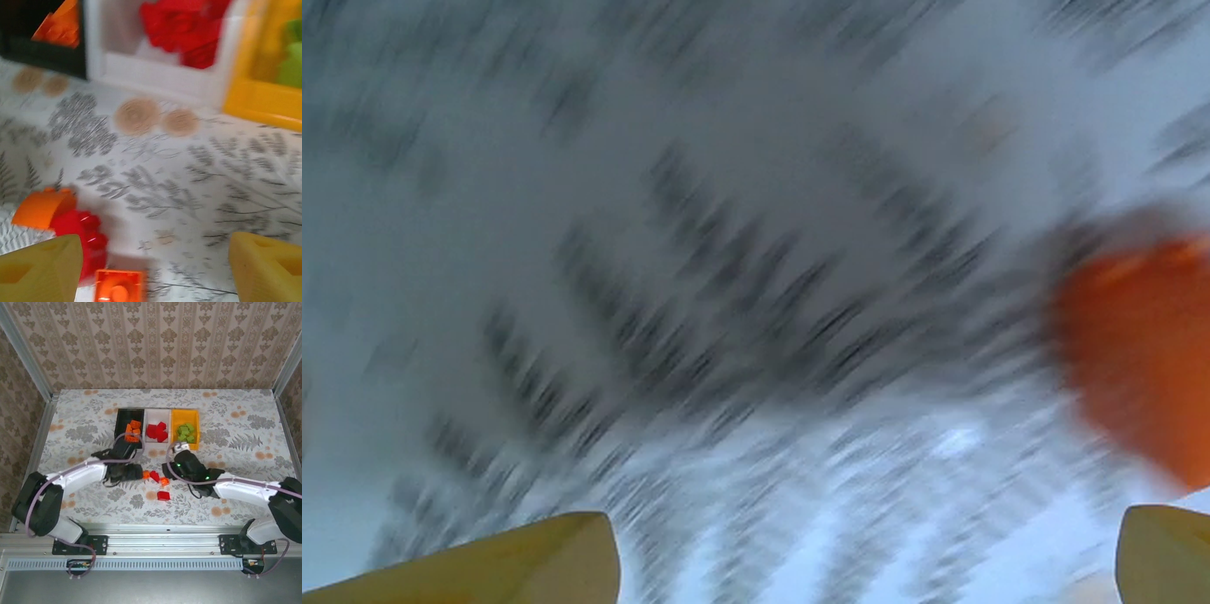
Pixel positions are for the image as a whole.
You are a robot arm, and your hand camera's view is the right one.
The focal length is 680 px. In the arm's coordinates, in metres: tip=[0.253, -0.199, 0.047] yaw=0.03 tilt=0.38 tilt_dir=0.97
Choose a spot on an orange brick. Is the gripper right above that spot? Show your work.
Orange brick: pixel (1202, 360)
Going straight down, the gripper lands at: (828, 451)
Gap right in the image ≈ 0.058 m
Gap up in the image ≈ 0.019 m
Image right, in the arm's axes = (cos(yaw), sin(yaw)) = (cos(0.03), sin(0.03)) = (1.000, 0.030)
Image up, in the arm's axes = (-sin(yaw), cos(yaw)) = (-0.030, 1.000)
Move = gap right · image right + gap up · image up = 0.058 · (1.000, 0.030) + 0.019 · (-0.030, 1.000) = (0.057, 0.021) m
Goal = tip + move = (0.253, -0.199) + (0.057, 0.021) = (0.310, -0.178) m
Length of the move = √(0.057² + 0.021²) = 0.061 m
Lined up (within 0.02 m)? 0.061 ≥ 0.02, so no
